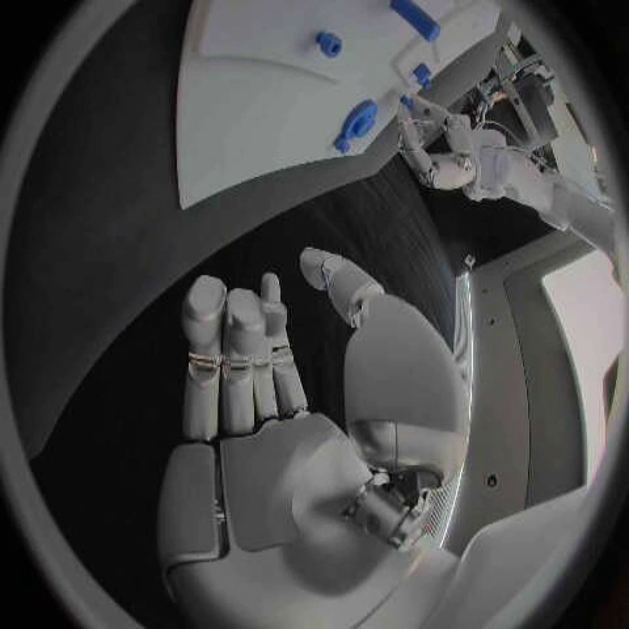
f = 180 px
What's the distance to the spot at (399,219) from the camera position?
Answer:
approx. 151.0 cm
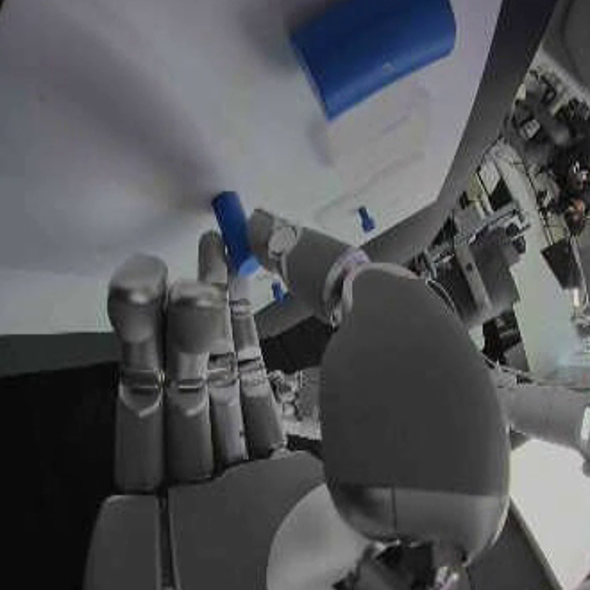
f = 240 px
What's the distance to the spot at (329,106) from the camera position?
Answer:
approx. 8.1 cm
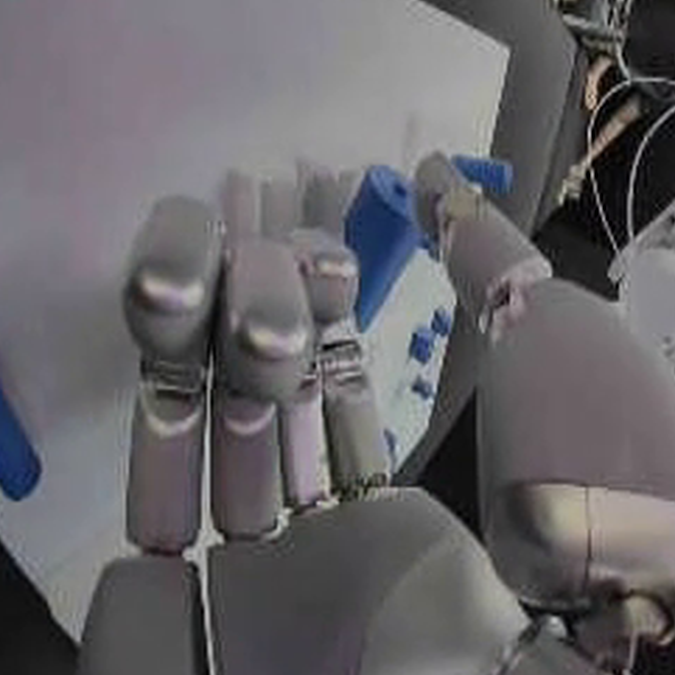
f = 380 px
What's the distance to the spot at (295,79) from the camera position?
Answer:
approx. 13.2 cm
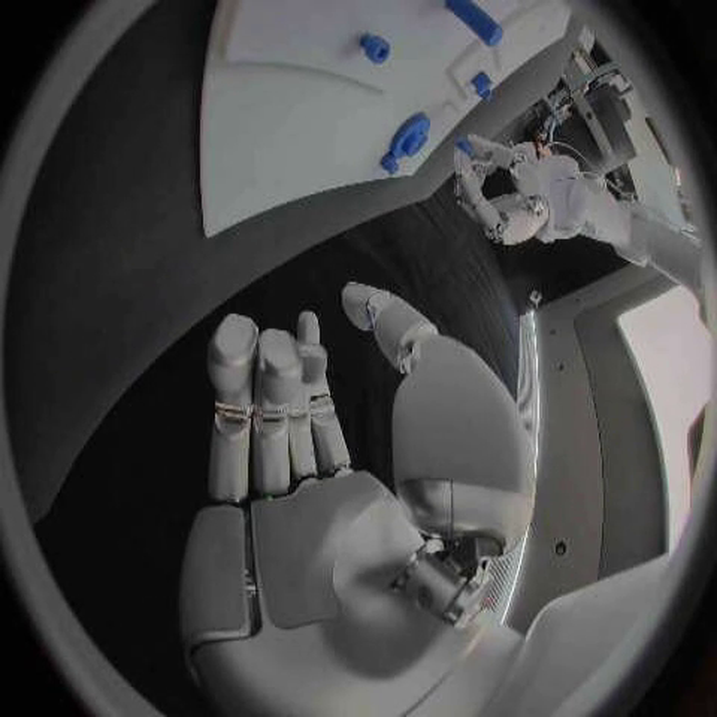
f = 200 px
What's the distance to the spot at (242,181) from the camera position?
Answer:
approx. 11.3 cm
